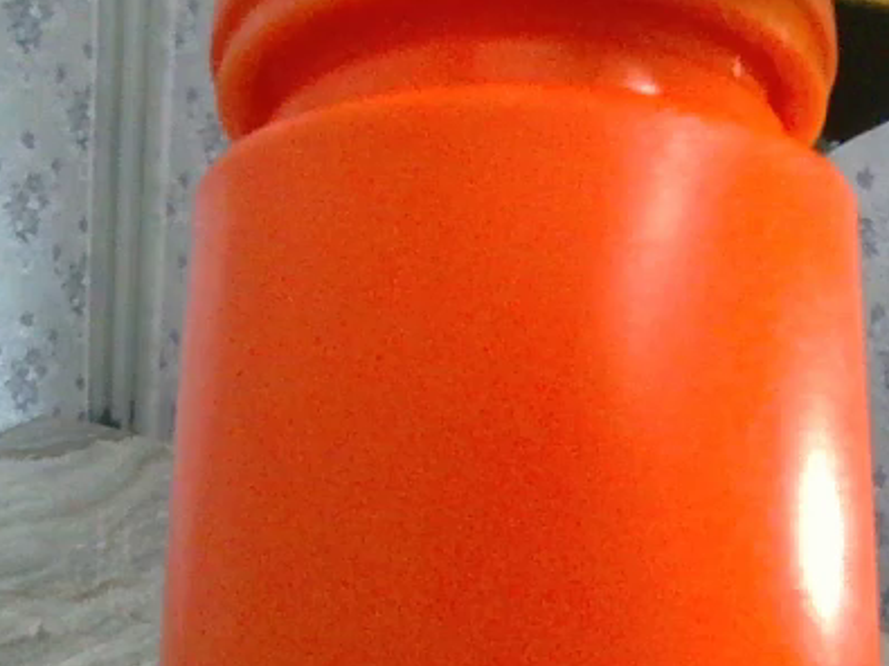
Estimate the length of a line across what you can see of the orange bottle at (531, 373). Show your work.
Physical size ≈ 4.4 cm
Edges: (185, 373), (863, 373)
Apparent size = 863 - 185 = 678 px
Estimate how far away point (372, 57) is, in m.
0.056
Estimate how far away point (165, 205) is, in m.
0.698
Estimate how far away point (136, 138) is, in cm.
67.7
